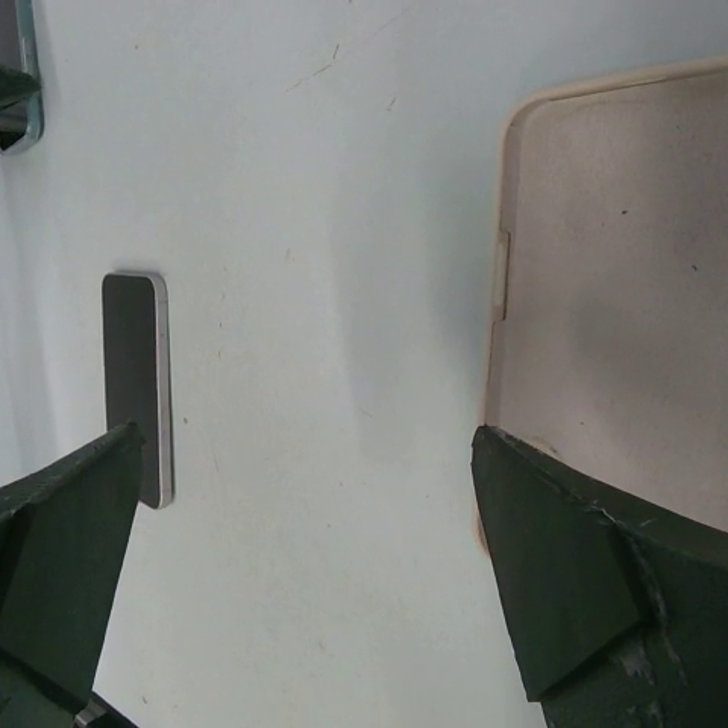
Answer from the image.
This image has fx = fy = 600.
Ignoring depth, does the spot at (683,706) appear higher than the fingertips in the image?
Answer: no
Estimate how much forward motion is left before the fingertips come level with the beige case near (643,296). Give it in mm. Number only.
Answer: 36
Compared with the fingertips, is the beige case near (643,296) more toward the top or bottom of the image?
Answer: top
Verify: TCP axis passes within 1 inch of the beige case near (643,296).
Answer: no
